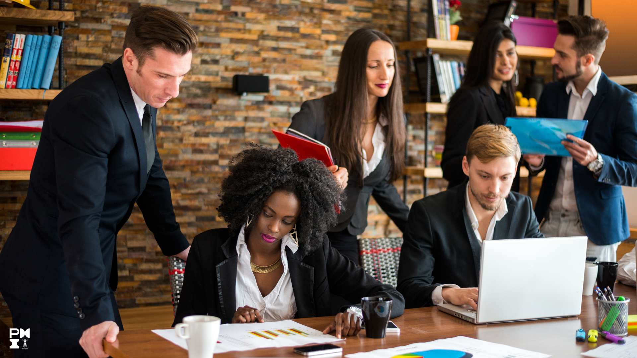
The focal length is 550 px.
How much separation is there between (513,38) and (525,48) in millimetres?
1363

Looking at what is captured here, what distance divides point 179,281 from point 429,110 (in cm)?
246

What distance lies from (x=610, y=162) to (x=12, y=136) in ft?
9.73

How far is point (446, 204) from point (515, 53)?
3.88ft

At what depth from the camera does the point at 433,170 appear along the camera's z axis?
12.7 ft

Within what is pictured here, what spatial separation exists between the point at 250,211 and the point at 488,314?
777 millimetres

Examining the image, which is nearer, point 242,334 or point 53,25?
point 242,334

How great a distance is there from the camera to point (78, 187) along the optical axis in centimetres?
141

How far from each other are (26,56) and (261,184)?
6.47ft

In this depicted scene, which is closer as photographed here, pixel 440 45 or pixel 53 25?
pixel 53 25

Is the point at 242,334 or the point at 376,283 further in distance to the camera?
the point at 376,283

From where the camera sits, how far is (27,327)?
1616 mm

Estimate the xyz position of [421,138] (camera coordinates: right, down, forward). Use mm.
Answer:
(791, -310, 4227)

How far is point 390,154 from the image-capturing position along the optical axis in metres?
2.53

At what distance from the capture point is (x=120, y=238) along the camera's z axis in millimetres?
3438

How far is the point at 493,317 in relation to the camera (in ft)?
4.91

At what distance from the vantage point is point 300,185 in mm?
1771

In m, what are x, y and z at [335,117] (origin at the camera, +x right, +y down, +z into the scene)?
(0.08, -0.28, 2.46)

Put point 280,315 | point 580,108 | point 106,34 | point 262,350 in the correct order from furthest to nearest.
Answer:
point 106,34, point 580,108, point 280,315, point 262,350

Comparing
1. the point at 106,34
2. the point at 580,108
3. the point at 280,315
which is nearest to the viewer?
the point at 280,315

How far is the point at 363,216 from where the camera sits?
99.7 inches

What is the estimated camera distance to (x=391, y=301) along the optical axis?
53.1 inches

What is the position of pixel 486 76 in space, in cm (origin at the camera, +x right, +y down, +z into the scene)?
(84, -51, 273)
